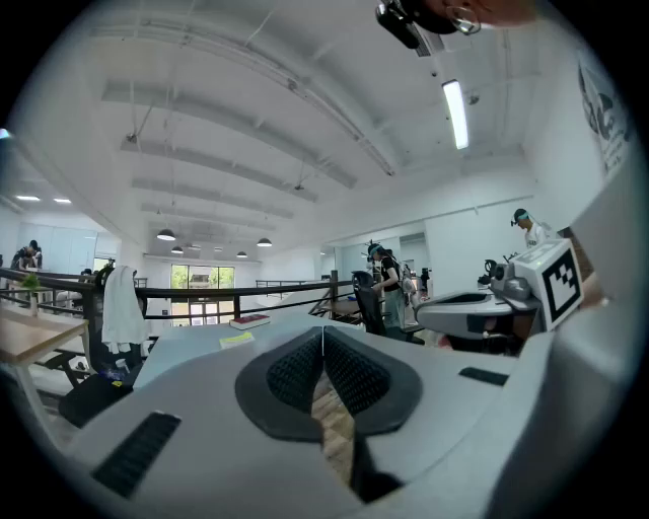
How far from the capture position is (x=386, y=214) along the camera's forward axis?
372.4cm

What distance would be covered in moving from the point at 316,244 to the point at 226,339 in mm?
4896

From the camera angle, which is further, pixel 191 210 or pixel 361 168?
pixel 191 210

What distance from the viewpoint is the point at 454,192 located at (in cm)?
253.6

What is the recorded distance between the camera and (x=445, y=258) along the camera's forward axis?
2.83 m

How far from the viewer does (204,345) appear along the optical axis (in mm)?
629

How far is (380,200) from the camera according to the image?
3.82 metres

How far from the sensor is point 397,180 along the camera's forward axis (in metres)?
3.45

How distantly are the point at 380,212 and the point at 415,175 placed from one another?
4.157ft

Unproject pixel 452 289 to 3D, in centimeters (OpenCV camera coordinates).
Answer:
(284.7, 75.5, 272.5)

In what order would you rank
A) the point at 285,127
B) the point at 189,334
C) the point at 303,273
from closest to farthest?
the point at 189,334 < the point at 285,127 < the point at 303,273

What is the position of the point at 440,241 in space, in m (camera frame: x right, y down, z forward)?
(2.601, -0.299, 2.894)

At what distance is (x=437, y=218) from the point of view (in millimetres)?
2913

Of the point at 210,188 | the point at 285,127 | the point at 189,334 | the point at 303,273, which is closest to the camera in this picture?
the point at 189,334

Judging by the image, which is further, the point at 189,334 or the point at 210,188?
the point at 210,188

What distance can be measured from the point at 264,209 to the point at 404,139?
4.80 metres

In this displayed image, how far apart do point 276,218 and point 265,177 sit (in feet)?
8.25

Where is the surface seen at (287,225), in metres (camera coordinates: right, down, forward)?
(-1.535, -1.278, 6.385)

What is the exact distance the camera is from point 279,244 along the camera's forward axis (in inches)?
261.52

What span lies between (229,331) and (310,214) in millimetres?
5099

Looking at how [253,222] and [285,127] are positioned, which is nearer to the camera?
[285,127]

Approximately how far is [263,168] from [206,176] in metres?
1.60

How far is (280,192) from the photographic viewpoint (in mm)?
4581
